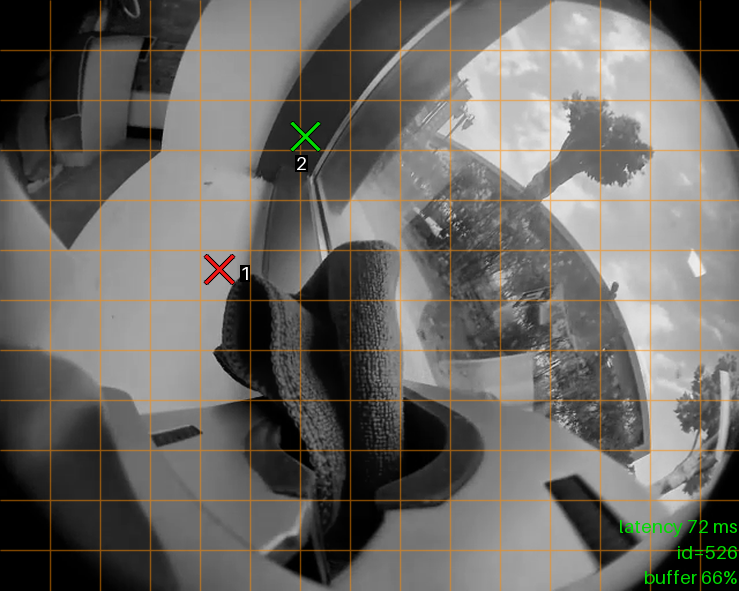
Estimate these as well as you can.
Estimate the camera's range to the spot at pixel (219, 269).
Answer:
About 192 millimeters.
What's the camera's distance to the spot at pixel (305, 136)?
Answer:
About 283 millimeters.
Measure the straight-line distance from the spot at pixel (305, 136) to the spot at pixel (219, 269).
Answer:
About 314 millimeters.
